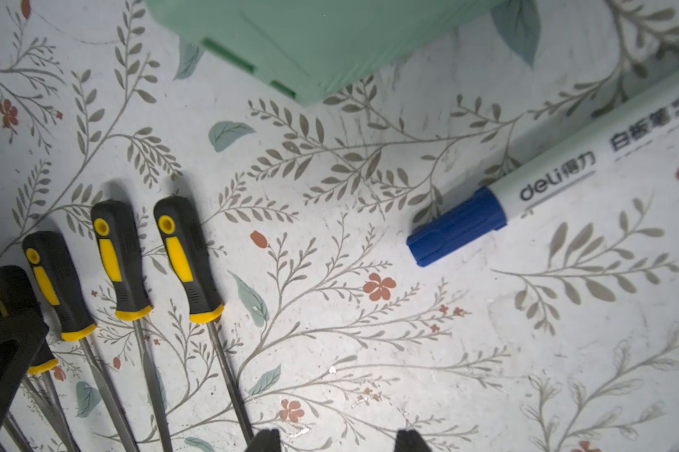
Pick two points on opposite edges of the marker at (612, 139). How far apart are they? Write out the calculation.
Real span ≈ 1.5 cm
Endpoints: (599, 117), (623, 157)
Span in the image = sqrt((623 - 599)^2 + (157 - 117)^2) = 47 px
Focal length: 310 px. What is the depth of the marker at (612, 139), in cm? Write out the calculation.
Depth = focal length * real span / span in the image = 310 * 1.5 / 47 = 9.9 cm
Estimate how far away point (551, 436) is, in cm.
15.8
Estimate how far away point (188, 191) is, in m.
0.161
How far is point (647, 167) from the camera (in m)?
0.119
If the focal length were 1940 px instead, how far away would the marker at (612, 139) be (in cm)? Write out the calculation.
Depth = focal length * real span / span in the image = 1940 * 1.5 / 47 = 61.9 cm
